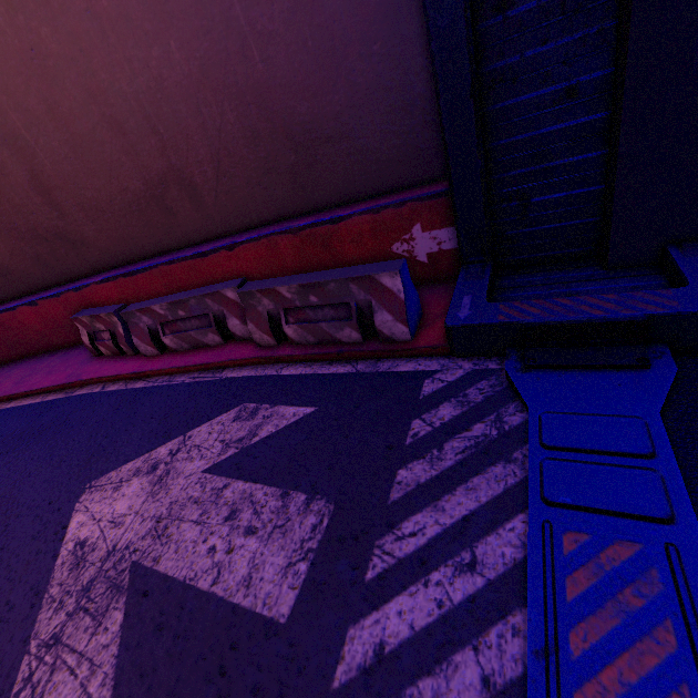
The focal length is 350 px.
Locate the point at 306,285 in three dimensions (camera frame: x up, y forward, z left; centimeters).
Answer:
(82, 457, 55)

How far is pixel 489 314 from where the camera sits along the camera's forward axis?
3751mm

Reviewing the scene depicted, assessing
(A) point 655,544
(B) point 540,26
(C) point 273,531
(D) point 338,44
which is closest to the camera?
(A) point 655,544

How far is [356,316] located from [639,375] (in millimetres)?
2842

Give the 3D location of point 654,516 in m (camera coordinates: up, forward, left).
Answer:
(-1.02, 2.16, -1.86)

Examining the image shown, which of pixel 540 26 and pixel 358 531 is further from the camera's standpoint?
pixel 540 26

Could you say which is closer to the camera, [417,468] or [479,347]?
[417,468]

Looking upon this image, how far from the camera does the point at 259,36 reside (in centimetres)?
465

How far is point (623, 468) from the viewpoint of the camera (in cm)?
244

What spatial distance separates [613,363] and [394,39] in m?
4.37

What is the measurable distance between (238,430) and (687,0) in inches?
220

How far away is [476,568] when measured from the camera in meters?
2.30

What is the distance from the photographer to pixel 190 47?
16.3 feet

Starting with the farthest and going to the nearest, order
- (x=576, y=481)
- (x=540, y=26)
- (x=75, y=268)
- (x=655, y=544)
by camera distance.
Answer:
(x=75, y=268) > (x=540, y=26) > (x=576, y=481) > (x=655, y=544)

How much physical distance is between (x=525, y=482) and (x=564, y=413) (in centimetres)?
71

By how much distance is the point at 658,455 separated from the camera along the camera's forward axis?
2431 millimetres

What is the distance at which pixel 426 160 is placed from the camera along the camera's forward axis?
16.2ft

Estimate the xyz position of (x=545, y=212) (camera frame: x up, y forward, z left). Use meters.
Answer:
(1.66, 4.30, -2.39)

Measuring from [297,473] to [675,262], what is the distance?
4248 millimetres

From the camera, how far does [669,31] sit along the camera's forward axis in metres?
2.89

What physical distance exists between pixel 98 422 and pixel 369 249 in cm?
490

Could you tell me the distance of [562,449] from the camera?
2.68 metres
